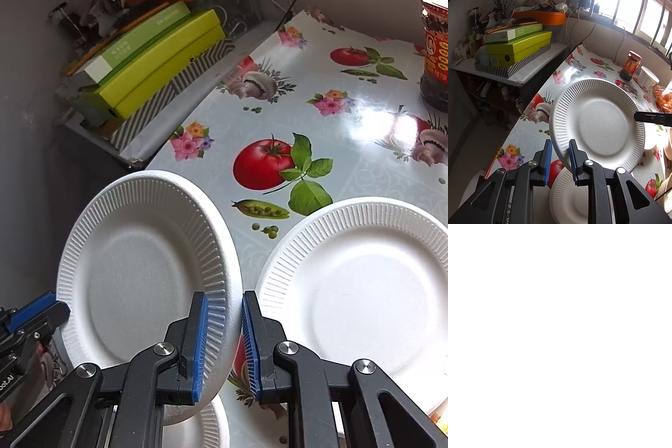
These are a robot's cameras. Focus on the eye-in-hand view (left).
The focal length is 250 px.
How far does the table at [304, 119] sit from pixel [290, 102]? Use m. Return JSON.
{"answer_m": 0.041}

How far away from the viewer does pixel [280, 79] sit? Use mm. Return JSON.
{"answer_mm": 312}

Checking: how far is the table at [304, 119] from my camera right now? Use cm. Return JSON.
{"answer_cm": 26.3}

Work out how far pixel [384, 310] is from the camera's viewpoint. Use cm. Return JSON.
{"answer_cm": 14.6}

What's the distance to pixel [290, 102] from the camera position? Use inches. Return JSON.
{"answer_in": 11.2}

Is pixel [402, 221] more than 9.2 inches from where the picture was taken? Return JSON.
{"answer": false}

